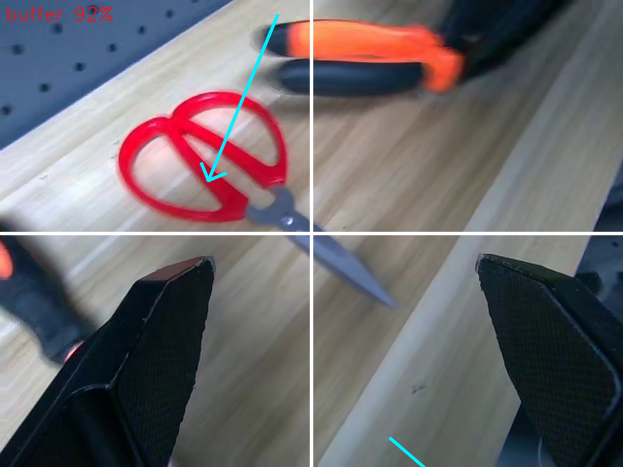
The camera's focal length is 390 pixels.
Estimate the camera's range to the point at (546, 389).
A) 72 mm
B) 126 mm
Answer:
A)
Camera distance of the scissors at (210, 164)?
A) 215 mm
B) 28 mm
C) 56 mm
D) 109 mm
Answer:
A)
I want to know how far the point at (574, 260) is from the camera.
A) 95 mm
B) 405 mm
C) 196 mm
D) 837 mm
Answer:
C)
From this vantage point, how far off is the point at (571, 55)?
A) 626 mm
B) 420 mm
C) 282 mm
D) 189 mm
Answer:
C)
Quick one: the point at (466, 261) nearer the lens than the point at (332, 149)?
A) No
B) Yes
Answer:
B)
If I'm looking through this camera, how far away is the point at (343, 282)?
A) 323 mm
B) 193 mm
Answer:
B)
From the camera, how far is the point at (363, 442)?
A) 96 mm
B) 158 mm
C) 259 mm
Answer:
B)
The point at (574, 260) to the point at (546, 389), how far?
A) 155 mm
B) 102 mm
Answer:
A)
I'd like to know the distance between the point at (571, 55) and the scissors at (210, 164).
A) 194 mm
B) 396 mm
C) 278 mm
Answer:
C)
